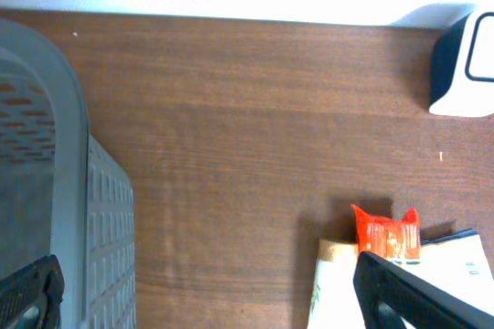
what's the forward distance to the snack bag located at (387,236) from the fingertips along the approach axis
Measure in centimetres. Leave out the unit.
22.5

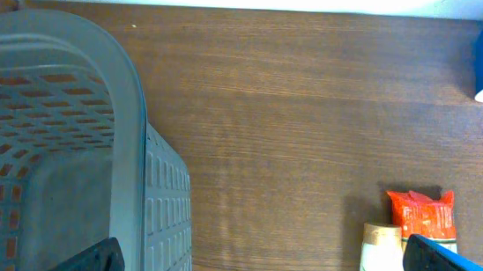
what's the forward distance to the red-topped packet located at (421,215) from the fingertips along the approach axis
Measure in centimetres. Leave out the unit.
23.5

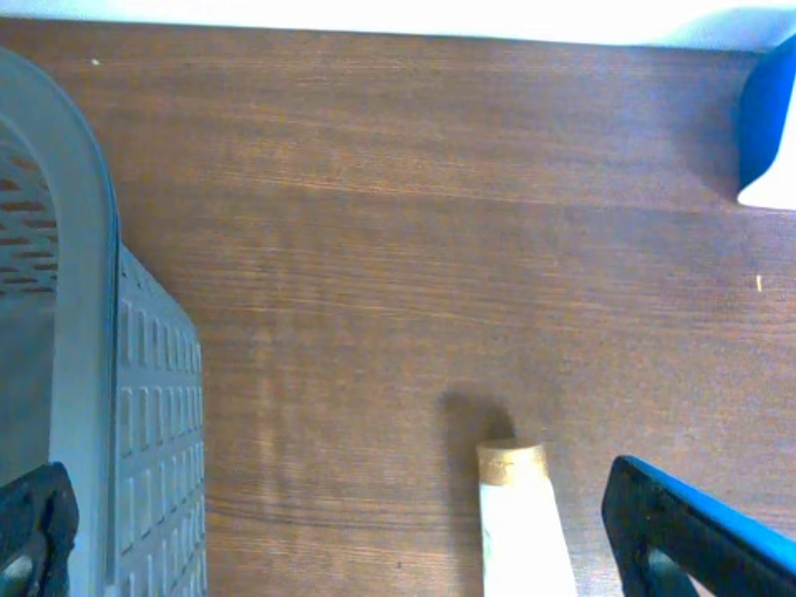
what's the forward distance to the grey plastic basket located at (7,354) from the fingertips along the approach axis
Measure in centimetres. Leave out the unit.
29.5

